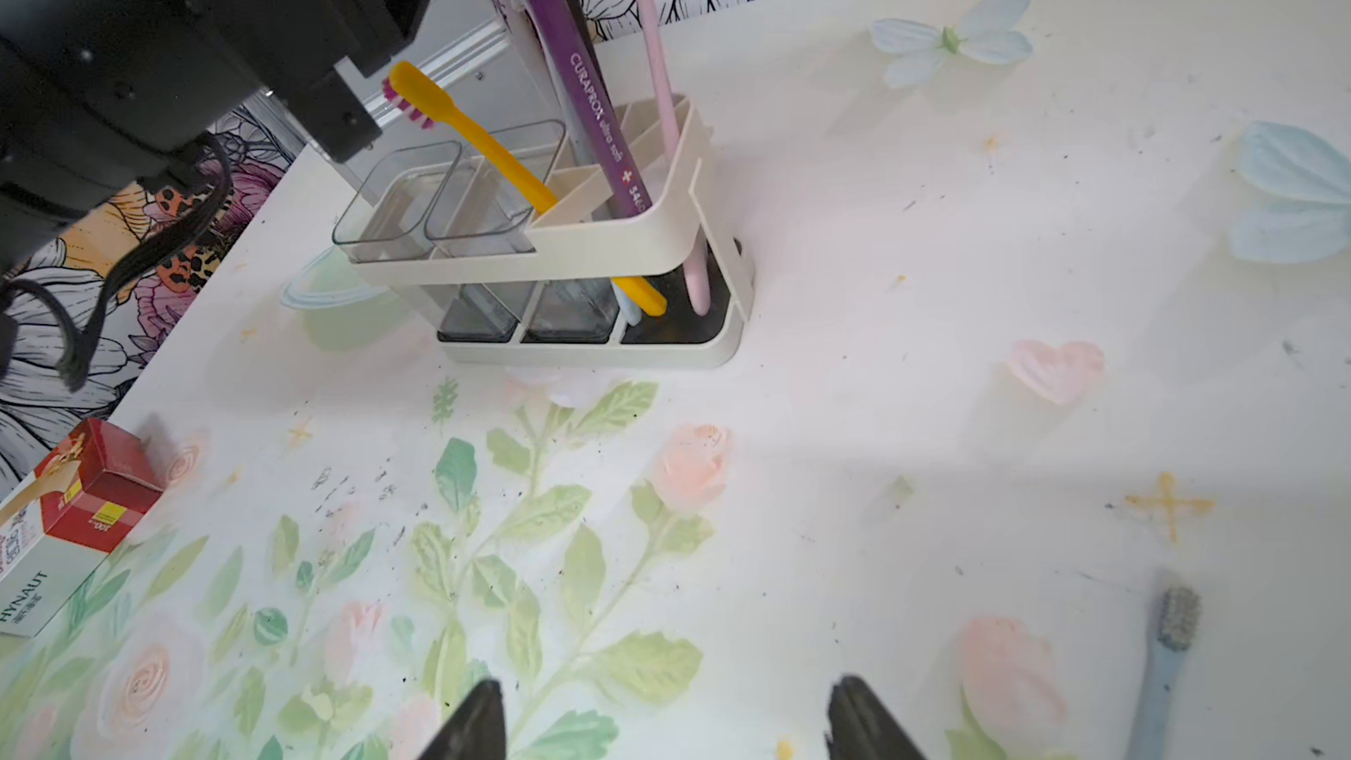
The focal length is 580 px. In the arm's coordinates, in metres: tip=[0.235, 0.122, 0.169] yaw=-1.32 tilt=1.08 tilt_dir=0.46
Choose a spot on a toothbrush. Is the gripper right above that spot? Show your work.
Toothbrush: at (1177, 615)
Going straight down, the gripper lands at: (830, 747)
Gap right in the image ≈ 0.129 m
Gap up in the image ≈ 0.037 m
Image right, in the arm's axes = (cos(yaw), sin(yaw)) = (cos(-1.32), sin(-1.32)) = (0.248, -0.969)
Image up, in the arm's axes = (-sin(yaw), cos(yaw)) = (0.969, 0.248)
Move = gap right * image right + gap up * image up = 0.129 * (0.248, -0.969) + 0.037 * (0.969, 0.248) = (0.068, -0.116) m
New position = tip + move = (0.235, 0.122) + (0.068, -0.116) = (0.303, 0.006) m
Distance to move = sqrt(0.068^2 + (-0.116)^2) = 0.134 m
Lined up (within 0.02 m)? 0.134 >= 0.02, so no
